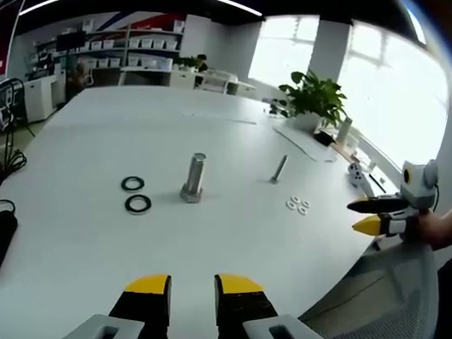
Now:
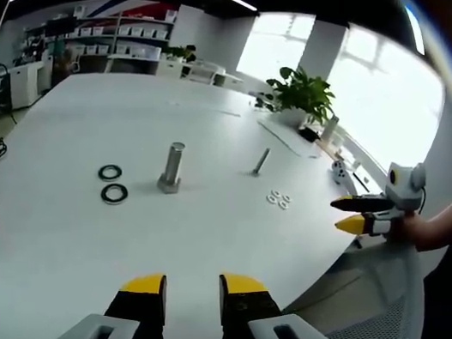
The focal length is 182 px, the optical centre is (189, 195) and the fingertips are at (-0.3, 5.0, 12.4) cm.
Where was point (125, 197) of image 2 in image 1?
[148, 207]
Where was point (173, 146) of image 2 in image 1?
[195, 157]
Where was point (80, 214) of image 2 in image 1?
[103, 224]
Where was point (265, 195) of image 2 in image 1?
[284, 201]
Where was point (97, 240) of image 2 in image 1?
[121, 249]
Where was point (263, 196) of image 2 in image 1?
[283, 202]
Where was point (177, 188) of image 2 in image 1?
[200, 197]
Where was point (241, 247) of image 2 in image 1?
[261, 254]
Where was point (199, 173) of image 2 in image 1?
[220, 182]
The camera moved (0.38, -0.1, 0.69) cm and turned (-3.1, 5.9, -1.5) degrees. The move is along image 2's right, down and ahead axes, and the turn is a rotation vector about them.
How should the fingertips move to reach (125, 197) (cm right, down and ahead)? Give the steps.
Same point in image 1: (148, 207)
Lens distortion: small
With the camera's turn undone = (148, 207) rotated by (3.1, -5.9, 1.5) degrees = (128, 196)
Shift in x = 128 − 125 = 3 px, too small to triangulate
Estimated depth ≈ 22.3 cm
Right of the camera ≈ -8.2 cm
Down from the camera ≈ 0.3 cm
Offset = (right, down, depth) − fingertips = (-8.2, 0.3, 22.3) − (-0.3, 5.0, 12.4) = (-7.9, -4.7, 9.9) cm
Would the fingertips close on that exact spot? no
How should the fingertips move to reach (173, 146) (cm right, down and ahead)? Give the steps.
Same point in image 1: (195, 157)
Lens distortion: small
With the camera's turn undone = (195, 157) rotated by (3.1, -5.9, 1.5) degrees = (177, 146)
Shift in x = 177 − 173 = 4 px, too small to triangulate
Estimated depth ≈ 21.3 cm
Right of the camera ≈ -1.9 cm
Down from the camera ≈ -5.9 cm
Offset = (right, down, depth) − fingertips = (-1.9, -5.9, 21.3) − (-0.3, 5.0, 12.4) = (-1.6, -10.9, 8.9) cm
Would the fingertips close on that exact spot? no
